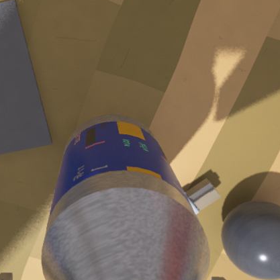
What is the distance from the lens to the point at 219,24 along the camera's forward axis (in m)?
0.187

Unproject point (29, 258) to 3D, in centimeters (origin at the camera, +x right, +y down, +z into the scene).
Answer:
(-7.3, 7.9, 22.0)

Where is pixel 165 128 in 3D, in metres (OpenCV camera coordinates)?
(0.014, -0.007, 0.202)

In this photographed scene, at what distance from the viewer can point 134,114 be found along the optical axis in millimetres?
197

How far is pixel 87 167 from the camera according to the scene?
13.2 cm

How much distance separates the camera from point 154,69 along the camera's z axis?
7.47 inches

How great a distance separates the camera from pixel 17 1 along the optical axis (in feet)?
0.553

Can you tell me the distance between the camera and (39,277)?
0.226m

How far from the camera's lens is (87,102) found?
0.626 feet

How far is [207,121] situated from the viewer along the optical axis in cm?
20.4

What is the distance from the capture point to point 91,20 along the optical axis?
0.177 metres
